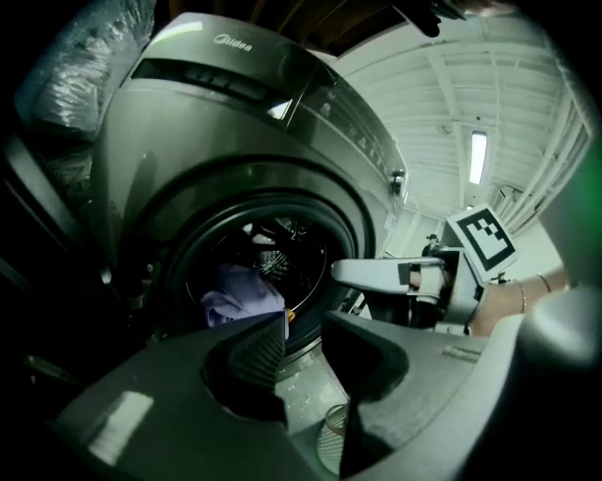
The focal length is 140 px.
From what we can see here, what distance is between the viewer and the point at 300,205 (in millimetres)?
171

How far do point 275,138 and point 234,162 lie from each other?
0.047 meters

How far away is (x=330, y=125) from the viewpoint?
142 millimetres

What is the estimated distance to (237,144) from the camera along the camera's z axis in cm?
10.9

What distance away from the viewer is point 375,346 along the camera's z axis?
0.150 feet

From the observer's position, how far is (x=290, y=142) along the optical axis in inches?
5.16

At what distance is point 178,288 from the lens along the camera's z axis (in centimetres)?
12.8

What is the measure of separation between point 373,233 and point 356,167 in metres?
0.147

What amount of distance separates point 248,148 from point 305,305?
39.1 cm

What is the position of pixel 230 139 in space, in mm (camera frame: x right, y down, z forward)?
(-65, -94, 104)

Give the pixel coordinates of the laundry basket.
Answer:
(332, 449)

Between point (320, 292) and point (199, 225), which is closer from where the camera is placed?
point (199, 225)

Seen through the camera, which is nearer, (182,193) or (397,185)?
(182,193)

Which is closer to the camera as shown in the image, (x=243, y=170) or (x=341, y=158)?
(x=243, y=170)

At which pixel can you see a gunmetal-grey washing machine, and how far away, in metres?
(235, 141), 0.107 metres

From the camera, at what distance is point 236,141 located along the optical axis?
0.107m

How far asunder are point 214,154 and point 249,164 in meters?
0.034

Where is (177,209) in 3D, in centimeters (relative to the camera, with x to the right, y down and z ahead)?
(-11.8, -3.0, 10.6)

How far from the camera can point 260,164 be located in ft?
0.425
